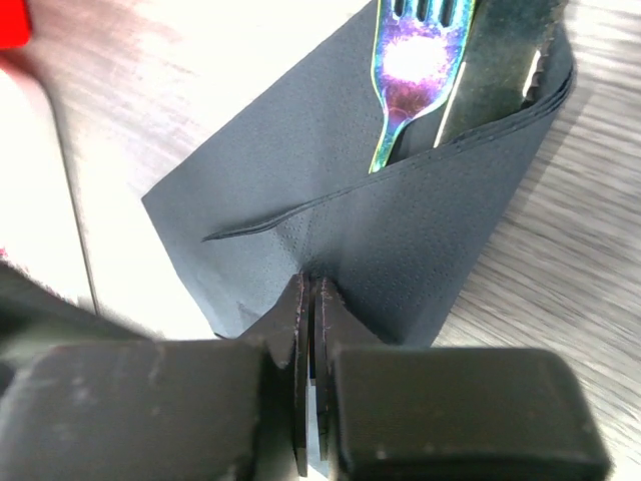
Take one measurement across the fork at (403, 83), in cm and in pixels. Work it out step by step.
Actual span ~ 2.2 cm
Edges: (372, 80), (451, 89)
Span in the image = sqrt((451 - 372)**2 + (89 - 80)**2) = 80 px
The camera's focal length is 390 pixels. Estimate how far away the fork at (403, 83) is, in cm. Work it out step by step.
Distance = focal length * actual span / span in the image = 390 * 2.2 / 80 = 10.7 cm
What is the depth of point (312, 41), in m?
0.114
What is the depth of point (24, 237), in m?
0.375
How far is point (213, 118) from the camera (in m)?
0.153
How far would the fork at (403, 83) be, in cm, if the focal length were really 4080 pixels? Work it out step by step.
Distance = focal length * actual span / span in the image = 4080 * 2.2 / 80 = 112.2 cm
